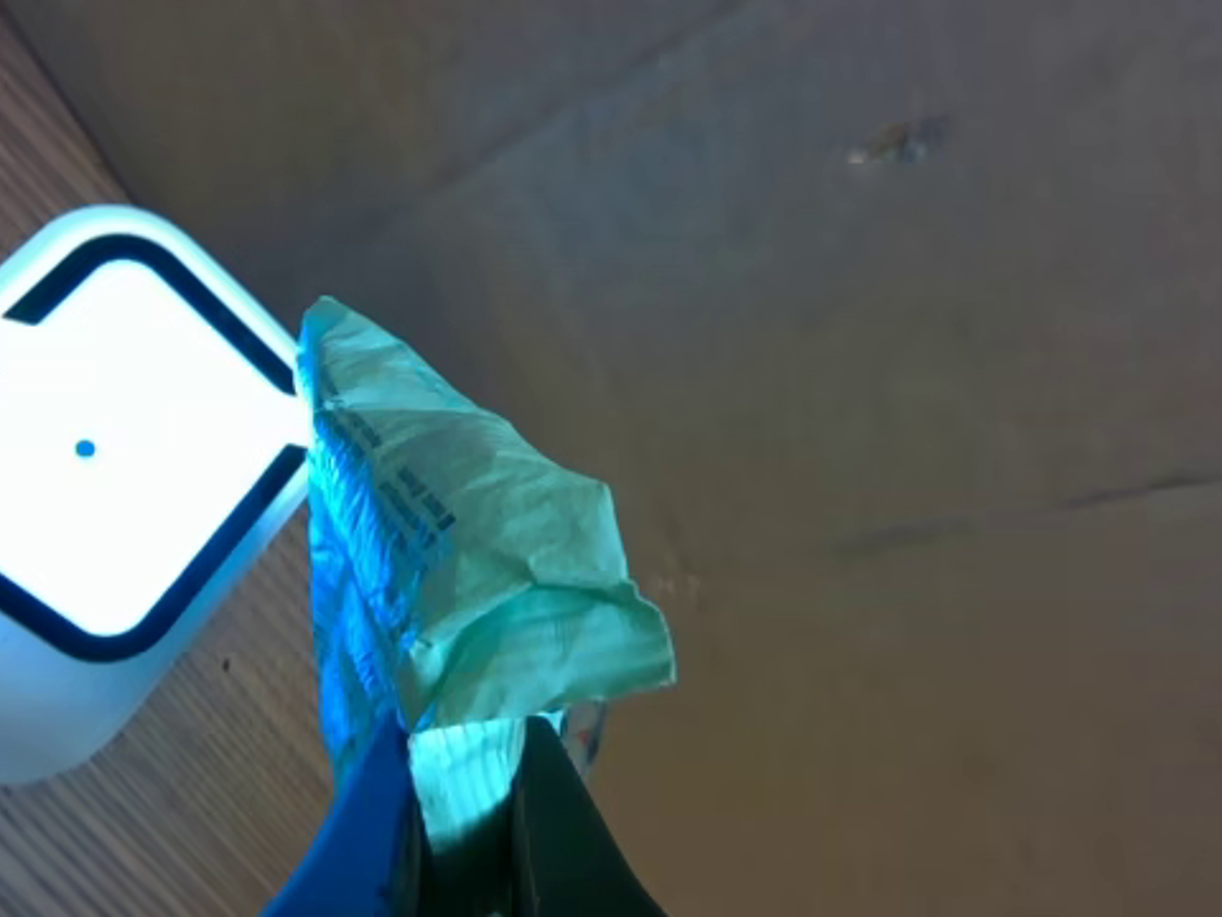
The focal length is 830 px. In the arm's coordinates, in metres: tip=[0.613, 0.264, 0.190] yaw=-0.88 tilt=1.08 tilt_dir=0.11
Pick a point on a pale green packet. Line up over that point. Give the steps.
Pale green packet: at (487, 622)
Where the gripper would land: (50, 774)
Error right in the picture ≈ -0.016 m (measured in the arm's xy plane; from this camera angle, the point appears right of the landing spot)
Error up in the picture ≈ 0.011 m
Picture right, in the arm's axes = (cos(yaw), sin(yaw)) = (cos(-0.88), sin(-0.88)) = (0.637, -0.771)
Picture up, in the arm's axes = (-sin(yaw), cos(yaw)) = (0.771, 0.637)
Move = error right × picture right + error up × picture up = -0.016 × (0.637, -0.771) + 0.011 × (0.771, 0.637) = (-0.002, 0.019) m
Goal = tip + move = (0.613, 0.264) + (-0.002, 0.019) = (0.611, 0.283) m
Distance to move = √((-0.002)² + 0.019²) = 0.019 m
Lined up before the move (within 0.02 m)? 0.019 < 0.02, so yes
